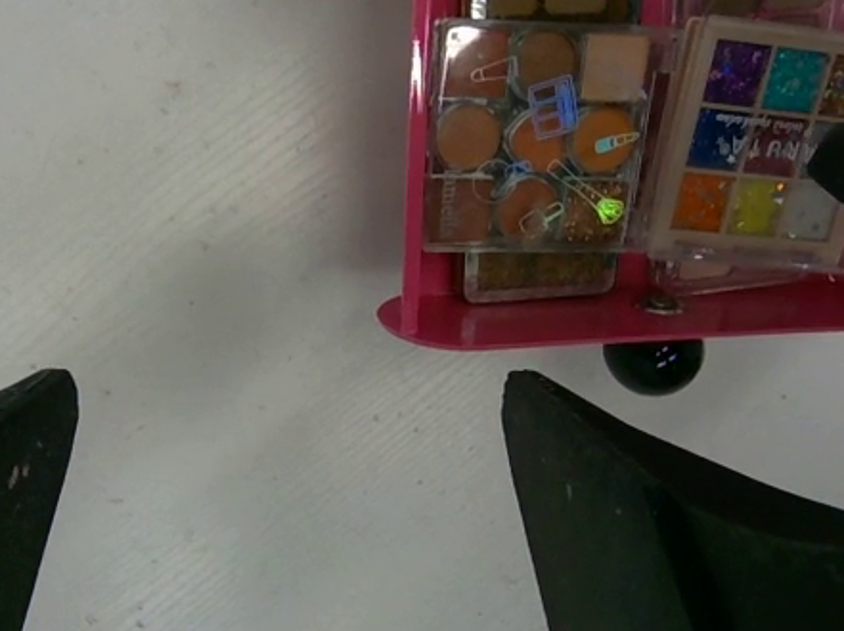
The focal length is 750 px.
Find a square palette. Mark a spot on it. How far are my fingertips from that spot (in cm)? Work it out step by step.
Where the fingertips would meet: at (285, 387), depth ~ 14.9 cm
Square palette: at (758, 88), depth ~ 21.8 cm
Forward = object depth - fingertip depth = 21.8 - 14.9 = 6.9 cm
Right of the fingertips ~ 13.6 cm
Down from the fingertips ~ -8.0 cm
Distance = sqrt(forward**2 + right**2 + down**2) = sqrt(6.9**2 + 13.6**2 + (-8.0)**2) = 17.2 cm
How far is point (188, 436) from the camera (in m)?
0.28
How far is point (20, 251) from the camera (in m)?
0.27
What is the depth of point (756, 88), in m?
0.22
